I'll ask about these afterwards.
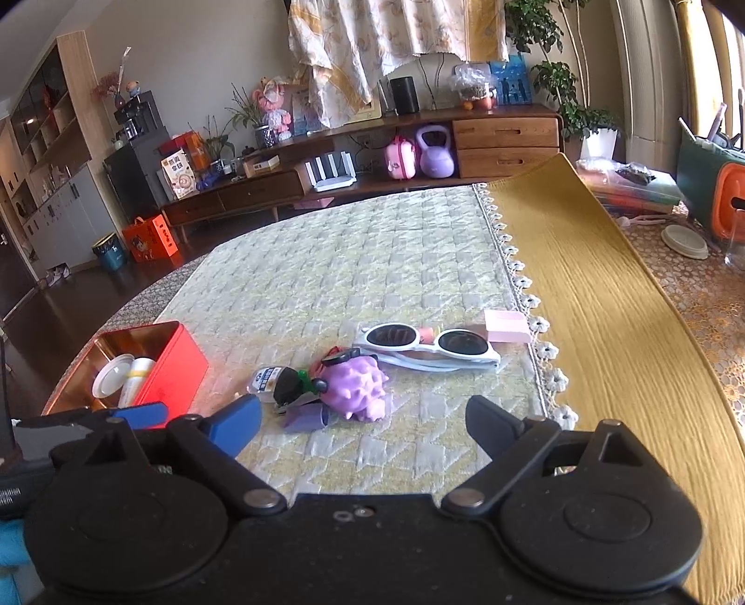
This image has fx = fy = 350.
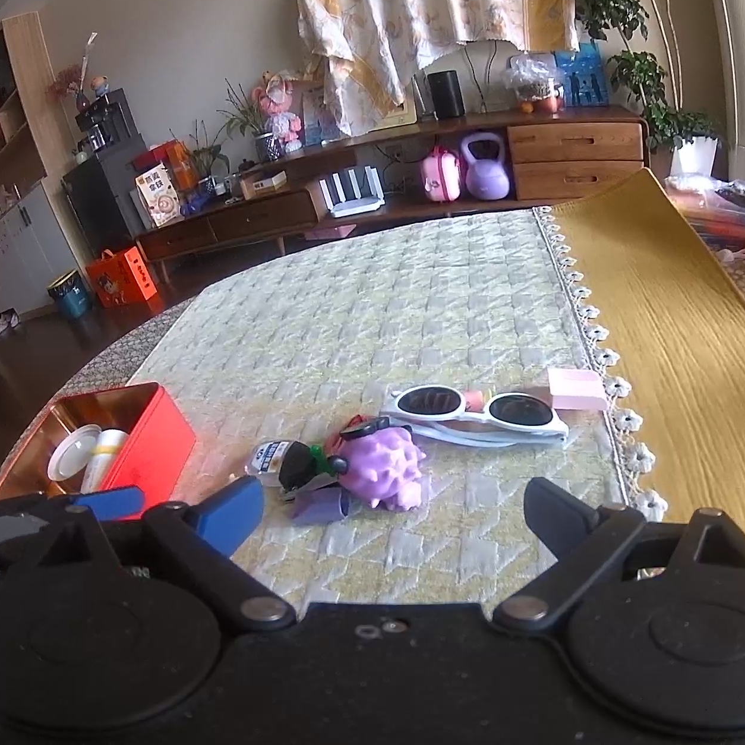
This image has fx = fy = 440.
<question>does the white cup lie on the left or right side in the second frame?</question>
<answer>left</answer>
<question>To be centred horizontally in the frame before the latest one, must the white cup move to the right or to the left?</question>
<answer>right</answer>
